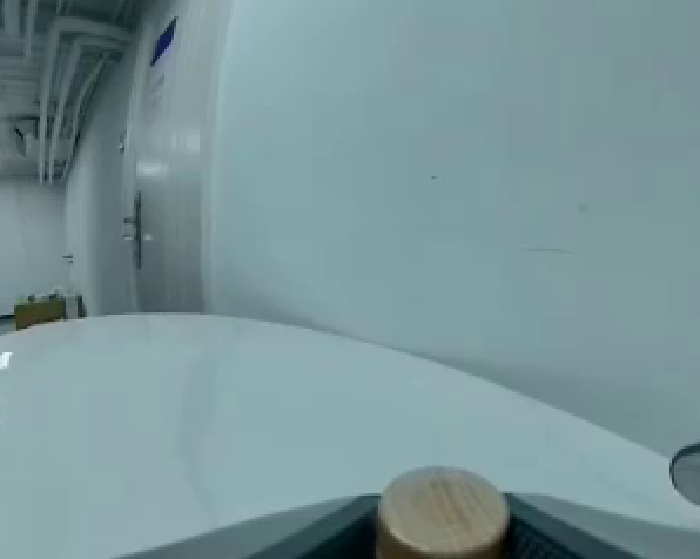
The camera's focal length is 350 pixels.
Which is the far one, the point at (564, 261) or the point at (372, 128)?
the point at (372, 128)
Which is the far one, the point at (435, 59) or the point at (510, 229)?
the point at (435, 59)
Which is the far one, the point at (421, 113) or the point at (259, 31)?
the point at (259, 31)
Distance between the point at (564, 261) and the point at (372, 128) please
33.8 cm
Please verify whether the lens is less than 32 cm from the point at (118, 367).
no
